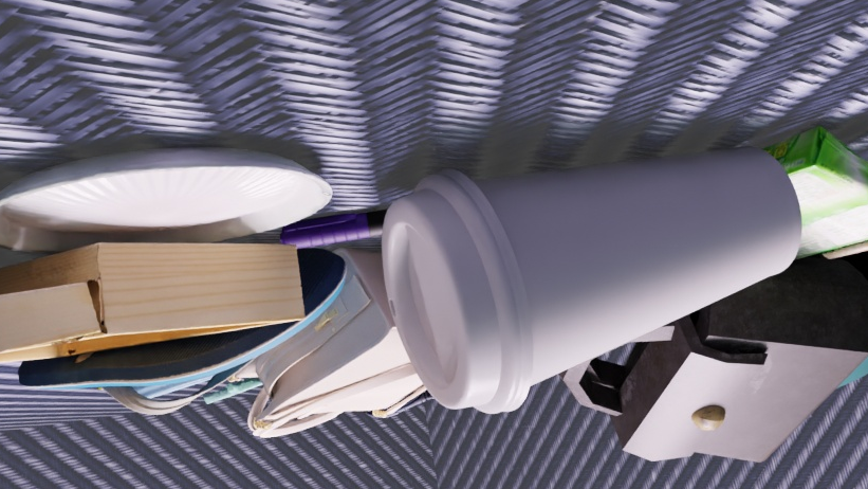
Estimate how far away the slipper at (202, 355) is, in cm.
67.4
